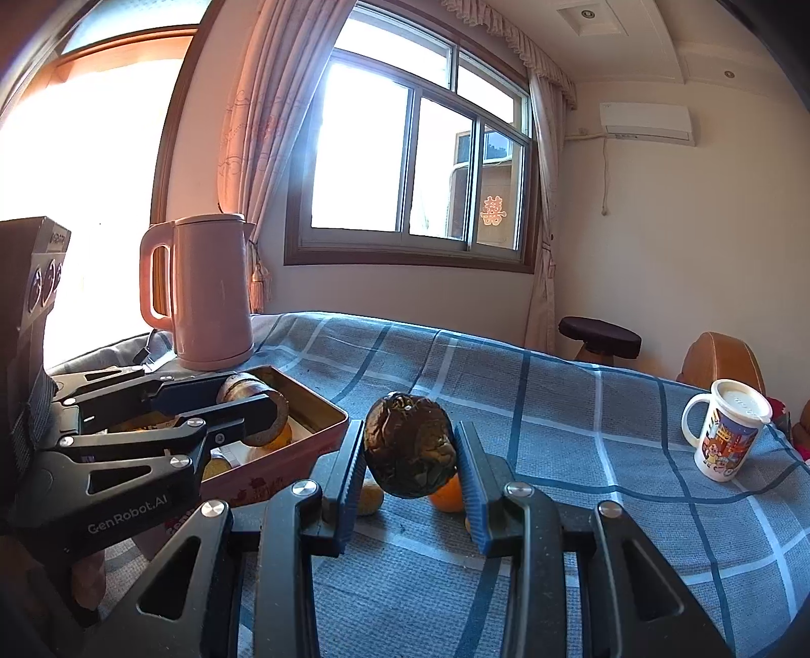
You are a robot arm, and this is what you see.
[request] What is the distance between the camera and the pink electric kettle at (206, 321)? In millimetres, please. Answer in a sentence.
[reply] The estimated depth of the pink electric kettle at (206, 321) from the camera is 386 millimetres.
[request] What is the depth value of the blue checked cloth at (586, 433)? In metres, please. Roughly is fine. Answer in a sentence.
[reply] In this image, the depth of the blue checked cloth at (586, 433) is roughly 0.31 metres.
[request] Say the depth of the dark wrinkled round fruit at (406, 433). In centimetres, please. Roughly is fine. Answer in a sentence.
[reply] The dark wrinkled round fruit at (406, 433) has a depth from the camera of 10 centimetres.
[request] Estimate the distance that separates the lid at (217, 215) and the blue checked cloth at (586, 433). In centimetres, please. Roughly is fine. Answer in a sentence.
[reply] The Euclidean distance from the lid at (217, 215) to the blue checked cloth at (586, 433) measures 56 centimetres.
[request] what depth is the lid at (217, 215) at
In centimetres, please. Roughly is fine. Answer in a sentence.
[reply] Relative to the camera, the lid at (217, 215) sits at a depth of 35 centimetres.
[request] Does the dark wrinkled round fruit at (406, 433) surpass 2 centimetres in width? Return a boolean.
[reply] True
